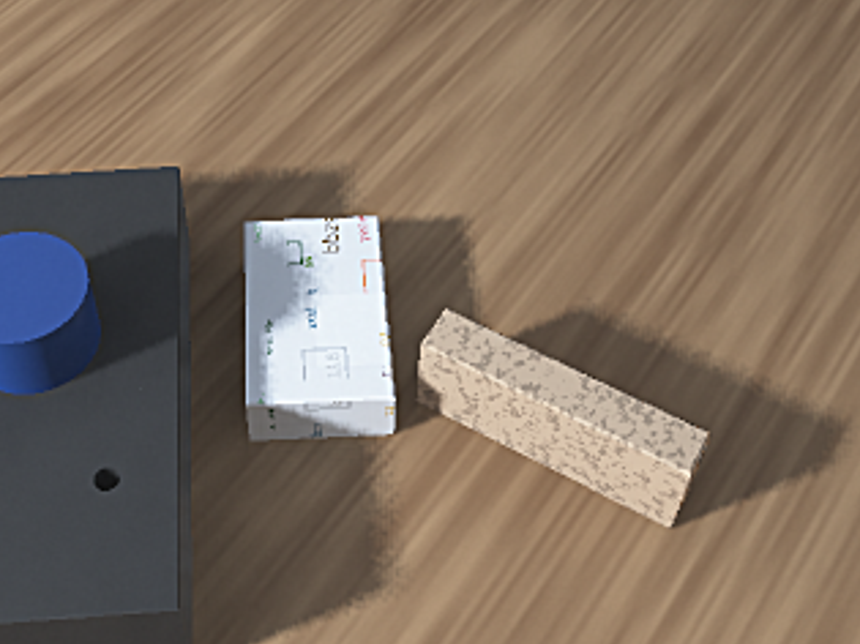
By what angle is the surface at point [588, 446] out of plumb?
about 0°
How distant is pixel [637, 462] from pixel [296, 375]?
about 10 cm
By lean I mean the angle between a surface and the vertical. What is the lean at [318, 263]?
about 90°
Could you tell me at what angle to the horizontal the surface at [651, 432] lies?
about 0°
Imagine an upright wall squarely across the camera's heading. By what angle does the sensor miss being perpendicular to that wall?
about 36°
